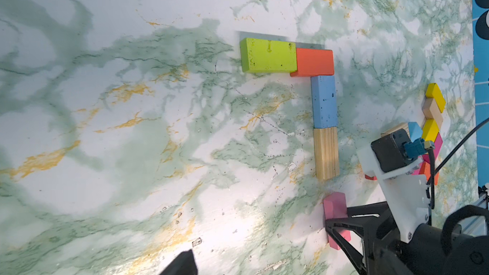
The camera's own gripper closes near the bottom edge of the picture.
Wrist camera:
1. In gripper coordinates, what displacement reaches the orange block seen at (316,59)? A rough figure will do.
Right by 2 in / up by 1 in / forward by 9 in.
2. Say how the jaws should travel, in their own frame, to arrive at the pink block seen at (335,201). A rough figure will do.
Right by 3 in / down by 5 in / forward by 7 in.
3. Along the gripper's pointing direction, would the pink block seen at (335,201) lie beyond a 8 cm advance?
Yes.
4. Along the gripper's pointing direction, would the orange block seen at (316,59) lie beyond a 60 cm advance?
No.
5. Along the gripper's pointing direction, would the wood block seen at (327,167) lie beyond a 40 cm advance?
No.
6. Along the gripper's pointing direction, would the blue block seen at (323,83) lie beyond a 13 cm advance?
Yes.
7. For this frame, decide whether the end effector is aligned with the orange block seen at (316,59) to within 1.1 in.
No.
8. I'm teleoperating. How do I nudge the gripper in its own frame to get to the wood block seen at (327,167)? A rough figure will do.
Right by 2 in / down by 3 in / forward by 7 in.
